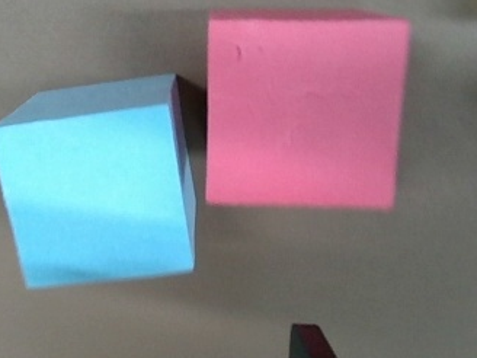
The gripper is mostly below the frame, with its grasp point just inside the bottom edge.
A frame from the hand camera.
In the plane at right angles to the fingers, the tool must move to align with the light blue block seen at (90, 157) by 1.1 cm to the left and 5.6 cm up.
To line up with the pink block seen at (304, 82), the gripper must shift right.
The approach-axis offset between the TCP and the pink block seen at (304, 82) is 1.4 cm.
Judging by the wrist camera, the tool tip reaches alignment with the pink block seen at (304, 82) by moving up.
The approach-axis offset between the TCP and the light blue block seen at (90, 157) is 2.1 cm.
